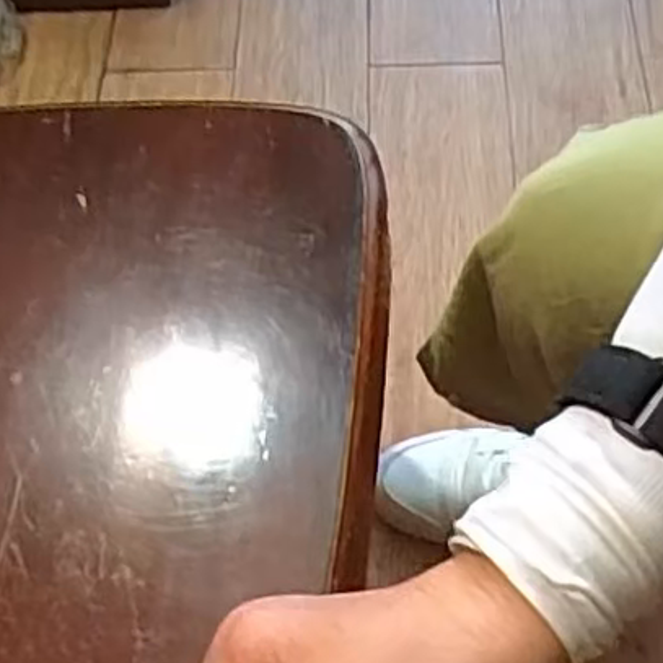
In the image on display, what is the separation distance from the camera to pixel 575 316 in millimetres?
405

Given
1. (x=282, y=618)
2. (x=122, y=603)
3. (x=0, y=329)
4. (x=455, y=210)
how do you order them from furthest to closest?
(x=455, y=210), (x=0, y=329), (x=122, y=603), (x=282, y=618)

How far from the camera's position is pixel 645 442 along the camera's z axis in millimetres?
309

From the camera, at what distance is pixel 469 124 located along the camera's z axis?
1044 millimetres

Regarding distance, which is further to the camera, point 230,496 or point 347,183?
point 347,183

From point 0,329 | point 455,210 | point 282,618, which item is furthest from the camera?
point 455,210

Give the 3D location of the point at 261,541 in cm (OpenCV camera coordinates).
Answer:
(-2.9, 8.5, 42.5)

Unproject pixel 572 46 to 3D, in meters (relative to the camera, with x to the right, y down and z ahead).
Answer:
(0.264, -0.313, 1.092)

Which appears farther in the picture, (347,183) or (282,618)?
(347,183)

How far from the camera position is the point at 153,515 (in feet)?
1.415

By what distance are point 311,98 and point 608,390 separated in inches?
32.15

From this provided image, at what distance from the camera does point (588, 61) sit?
42.73 inches

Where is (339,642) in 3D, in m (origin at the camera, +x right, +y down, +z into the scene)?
(0.002, 0.086, 0.290)

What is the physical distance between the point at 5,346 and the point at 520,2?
0.839 m

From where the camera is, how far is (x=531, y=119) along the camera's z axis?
1.044m

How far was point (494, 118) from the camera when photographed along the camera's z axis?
1048 millimetres

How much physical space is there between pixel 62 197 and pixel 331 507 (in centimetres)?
20.4

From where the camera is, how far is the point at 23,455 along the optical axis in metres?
0.444

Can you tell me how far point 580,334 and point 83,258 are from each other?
234 millimetres

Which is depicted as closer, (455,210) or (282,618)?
(282,618)

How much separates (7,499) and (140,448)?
0.193 feet

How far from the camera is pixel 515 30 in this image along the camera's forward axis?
110.1cm

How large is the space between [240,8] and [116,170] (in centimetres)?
67.1
